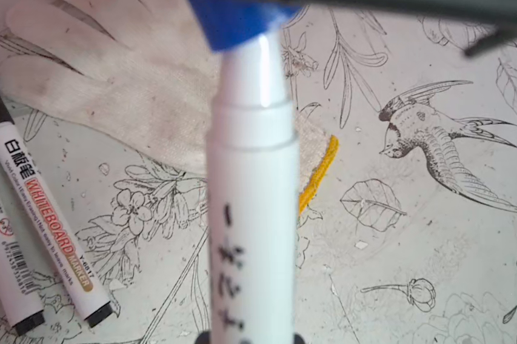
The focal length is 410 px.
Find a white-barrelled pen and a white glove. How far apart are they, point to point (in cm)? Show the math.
White-barrelled pen: at (253, 145), depth ≈ 5.3 cm
White glove: at (135, 86), depth ≈ 24.4 cm
Gap in the image plane ≈ 7.4 cm
Depth gap = 24.4 − 5.3 = 19.1 cm
Distance = √(gap in the image plane² + depth gap²) = √(7.4² + 19.1²) = 20.5 cm
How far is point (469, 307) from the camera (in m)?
0.27
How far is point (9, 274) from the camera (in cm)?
18.4
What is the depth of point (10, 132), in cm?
20.6
